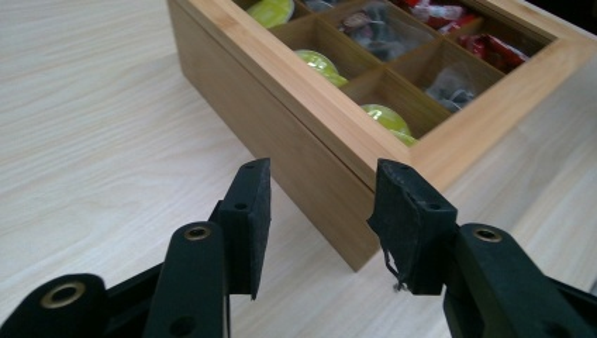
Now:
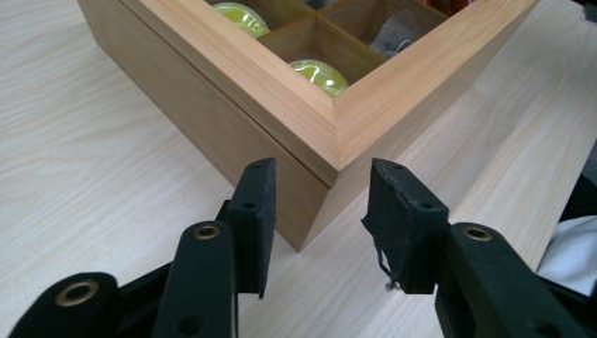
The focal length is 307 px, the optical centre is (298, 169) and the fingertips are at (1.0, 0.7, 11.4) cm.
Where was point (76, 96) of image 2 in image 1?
[167, 119]
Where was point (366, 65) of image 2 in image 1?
[427, 113]
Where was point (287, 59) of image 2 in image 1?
[359, 103]
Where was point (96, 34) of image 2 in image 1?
[184, 65]
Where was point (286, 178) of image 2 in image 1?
[353, 200]
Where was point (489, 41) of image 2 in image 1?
[542, 99]
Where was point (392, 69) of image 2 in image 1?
[457, 124]
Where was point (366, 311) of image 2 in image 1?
[416, 331]
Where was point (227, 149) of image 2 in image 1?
[306, 181]
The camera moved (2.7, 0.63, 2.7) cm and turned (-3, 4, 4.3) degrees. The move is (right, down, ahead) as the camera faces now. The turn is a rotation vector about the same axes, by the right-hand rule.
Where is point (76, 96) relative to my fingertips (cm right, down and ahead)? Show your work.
Same point in image 1: (167, 119)
Lens distortion: small
Corrected for the turn = (167, 119) rotated by (3, -4, -4.3) degrees = (135, 112)
Parallax in x = 135 - 76 = 59 px
Pixels from centre = 135 - 298 = -163 px
Depth = (focal length * move right - pixels from centre * move ahead) / parallax = (307 * 2.7 - (-163) * 2.7) / 59 = (828.9 - (-440.1)) / 59 = 1269 / 59 = 21.5 cm
Right of the camera ~ -15.7 cm
Down from the camera ~ -5.2 cm
Offset = (right, down, depth) - fingertips = (-15.7, -5.2, 21.5) - (1.0, 0.7, 11.4) = (-16.7, -5.9, 10.1) cm
Between the fingers? no
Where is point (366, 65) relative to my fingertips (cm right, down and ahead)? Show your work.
Same point in image 1: (427, 113)
Lens distortion: small
Corrected for the turn = (427, 113) rotated by (3, -4, -4.3) degrees = (399, 89)
Parallax in x = 399 - 366 = 33 px
Pixels from centre = 399 - 298 = 101 px
Depth = (focal length * move right - pixels from centre * move ahead) / parallax = (307 * 2.7 - 101 * 2.7) / 33 = (828.9 - 272.7) / 33 = 556.2 / 33 = 16.9 cm
Right of the camera = (x - centre x) * depth / focal length = (366 - 298) * 16.9 / 307 = 3.7 cm
Down from the camera = (y - centre y) * depth / focal length = (65 - 169) * 16.9 / 307 = -5.7 cm
Offset = (right, down, depth) - fingertips = (3.7, -5.7, 16.9) - (1.0, 0.7, 11.4) = (2.7, -6.4, 5.5) cm
Between the fingers? no
